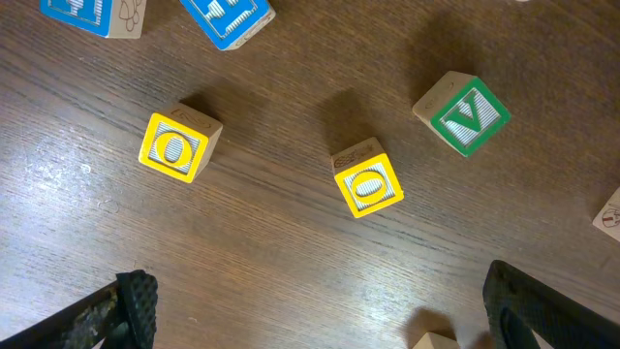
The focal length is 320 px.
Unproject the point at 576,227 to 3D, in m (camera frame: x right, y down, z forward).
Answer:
(0.184, 0.036, 0.215)

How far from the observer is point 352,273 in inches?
9.16

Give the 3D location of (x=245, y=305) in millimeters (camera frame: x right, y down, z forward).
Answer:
(-51, 102, 246)

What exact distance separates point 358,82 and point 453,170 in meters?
0.083

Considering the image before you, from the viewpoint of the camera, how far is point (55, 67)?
178 millimetres

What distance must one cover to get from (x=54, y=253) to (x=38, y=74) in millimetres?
130

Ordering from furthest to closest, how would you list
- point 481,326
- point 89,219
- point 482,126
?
point 481,326 → point 89,219 → point 482,126

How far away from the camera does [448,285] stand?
23.6 centimetres

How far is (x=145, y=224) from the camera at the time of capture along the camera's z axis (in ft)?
0.716

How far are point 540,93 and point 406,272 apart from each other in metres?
0.144

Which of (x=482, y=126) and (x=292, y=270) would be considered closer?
(x=482, y=126)

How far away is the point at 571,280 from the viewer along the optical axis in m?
0.233

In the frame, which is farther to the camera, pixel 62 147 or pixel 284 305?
pixel 284 305

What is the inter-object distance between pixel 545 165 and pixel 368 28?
0.141m

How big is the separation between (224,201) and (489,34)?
185 mm

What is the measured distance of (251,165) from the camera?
0.200 metres

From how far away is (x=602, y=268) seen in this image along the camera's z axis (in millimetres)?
228

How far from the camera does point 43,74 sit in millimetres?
180

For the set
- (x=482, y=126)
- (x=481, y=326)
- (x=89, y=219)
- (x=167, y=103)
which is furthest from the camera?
(x=481, y=326)

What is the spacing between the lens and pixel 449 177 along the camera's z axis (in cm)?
20.2

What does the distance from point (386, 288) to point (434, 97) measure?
0.145 m

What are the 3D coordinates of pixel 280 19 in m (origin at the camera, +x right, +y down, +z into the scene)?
(-0.016, -0.083, 0.167)

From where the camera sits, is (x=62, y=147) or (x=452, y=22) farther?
(x=62, y=147)
